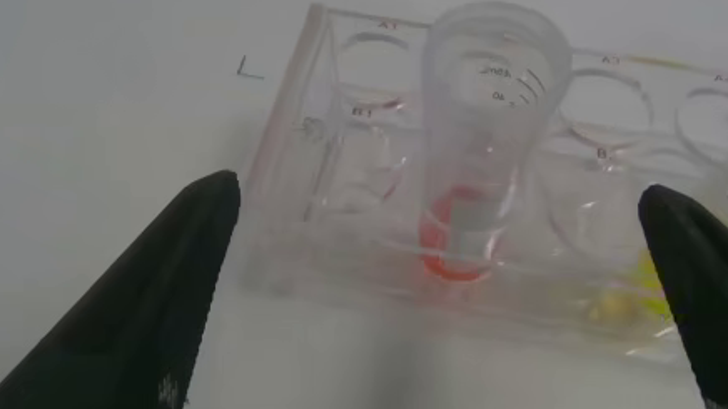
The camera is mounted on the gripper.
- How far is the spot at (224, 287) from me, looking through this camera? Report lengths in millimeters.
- About 214 millimeters.
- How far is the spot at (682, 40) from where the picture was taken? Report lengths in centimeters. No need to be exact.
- About 27 centimeters.
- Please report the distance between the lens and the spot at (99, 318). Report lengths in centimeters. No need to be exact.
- About 8 centimeters.
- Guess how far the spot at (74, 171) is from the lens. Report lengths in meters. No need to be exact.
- About 0.24 meters.
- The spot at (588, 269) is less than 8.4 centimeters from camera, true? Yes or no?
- No.
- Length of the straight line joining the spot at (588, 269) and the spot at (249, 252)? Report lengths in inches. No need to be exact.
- About 5 inches.
